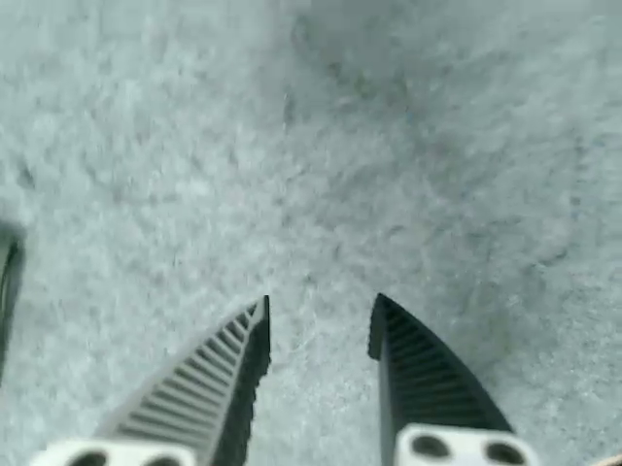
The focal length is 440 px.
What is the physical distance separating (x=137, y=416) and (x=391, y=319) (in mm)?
65

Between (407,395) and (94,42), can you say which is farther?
(94,42)

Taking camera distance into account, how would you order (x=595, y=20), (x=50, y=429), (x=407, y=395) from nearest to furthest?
1. (x=407, y=395)
2. (x=595, y=20)
3. (x=50, y=429)

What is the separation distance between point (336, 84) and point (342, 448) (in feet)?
0.70

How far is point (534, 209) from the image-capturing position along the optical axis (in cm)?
21.8

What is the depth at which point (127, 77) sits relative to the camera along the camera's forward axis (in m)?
0.20

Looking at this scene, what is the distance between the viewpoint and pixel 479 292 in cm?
23.7

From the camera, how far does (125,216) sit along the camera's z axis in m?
0.23

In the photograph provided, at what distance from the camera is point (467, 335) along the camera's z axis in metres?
0.25

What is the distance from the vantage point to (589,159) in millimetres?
206

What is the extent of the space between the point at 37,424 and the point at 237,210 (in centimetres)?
19.6

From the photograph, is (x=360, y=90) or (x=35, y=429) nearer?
(x=360, y=90)

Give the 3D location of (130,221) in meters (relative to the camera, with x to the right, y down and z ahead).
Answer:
(-0.088, -0.004, 0.228)

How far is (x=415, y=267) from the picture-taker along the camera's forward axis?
9.15 inches

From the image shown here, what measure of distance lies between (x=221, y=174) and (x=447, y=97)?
11.1 cm

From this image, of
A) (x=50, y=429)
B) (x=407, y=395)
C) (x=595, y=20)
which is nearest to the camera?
(x=407, y=395)

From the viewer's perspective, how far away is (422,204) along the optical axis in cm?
21.9

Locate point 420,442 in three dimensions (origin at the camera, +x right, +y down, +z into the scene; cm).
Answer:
(2.0, 3.6, 7.6)

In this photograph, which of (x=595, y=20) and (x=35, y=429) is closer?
(x=595, y=20)

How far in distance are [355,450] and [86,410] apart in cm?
16.7

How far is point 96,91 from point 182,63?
4.3cm

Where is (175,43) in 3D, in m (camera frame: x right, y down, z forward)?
(-0.056, -0.084, 0.198)

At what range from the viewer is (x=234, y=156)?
21.4 cm
